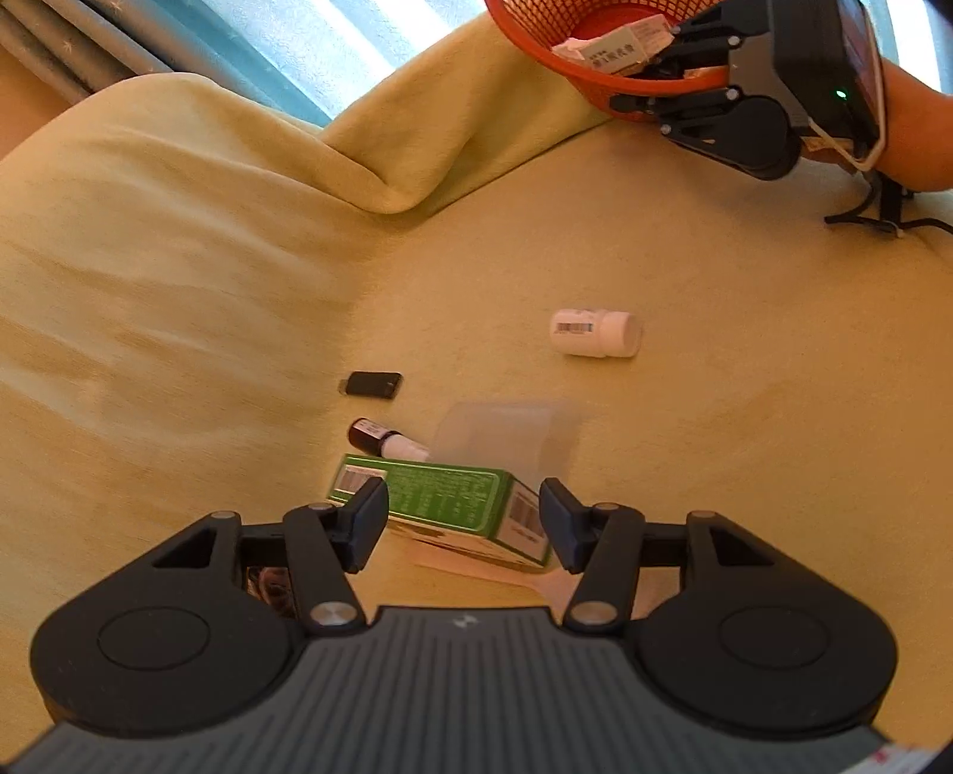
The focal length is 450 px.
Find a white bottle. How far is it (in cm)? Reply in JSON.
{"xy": [595, 333], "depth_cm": 22.9}
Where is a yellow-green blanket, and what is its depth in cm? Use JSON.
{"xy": [715, 447], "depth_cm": 17.5}
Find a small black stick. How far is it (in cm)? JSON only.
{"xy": [374, 384], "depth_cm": 35.6}
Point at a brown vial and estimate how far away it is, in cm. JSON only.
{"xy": [381, 437], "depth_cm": 28.5}
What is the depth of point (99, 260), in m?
0.229
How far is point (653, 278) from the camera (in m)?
0.250
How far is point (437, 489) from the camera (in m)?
0.187
